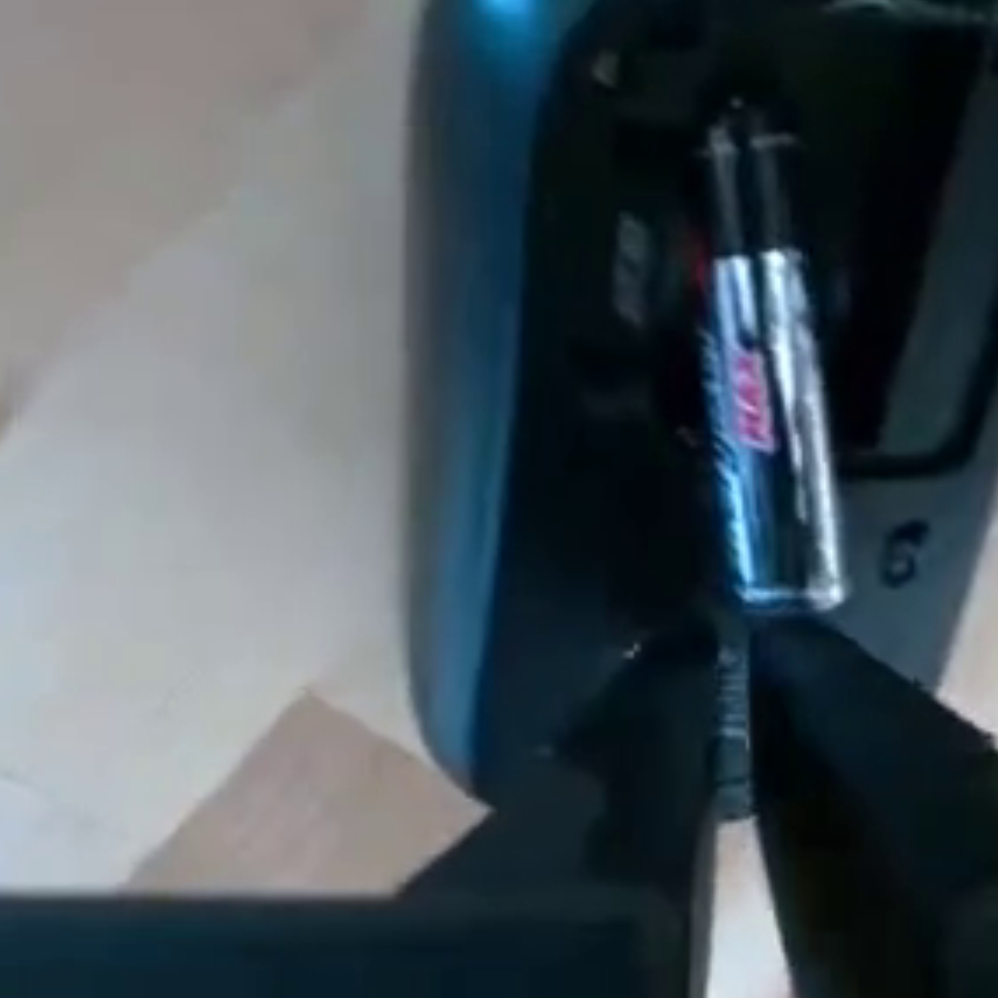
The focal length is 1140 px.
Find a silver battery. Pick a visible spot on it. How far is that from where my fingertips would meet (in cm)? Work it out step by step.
Where the fingertips would meet: at (741, 675), depth ≈ 10.9 cm
Silver battery: at (768, 453), depth ≈ 10.0 cm
Ahead = object depth - fingertip depth = 10.0 - 10.9 = -0.9 cm
Right of the fingertips ≈ 0.2 cm
Down from the fingertips ≈ -2.1 cm
Distance = sqrt(ahead^2 + right^2 + down^2) = sqrt((-0.9)^2 + 0.2^2 + (-2.1)^2) = 2.3 cm
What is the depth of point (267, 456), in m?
0.12
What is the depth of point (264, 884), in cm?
14.2
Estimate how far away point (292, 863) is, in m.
0.14
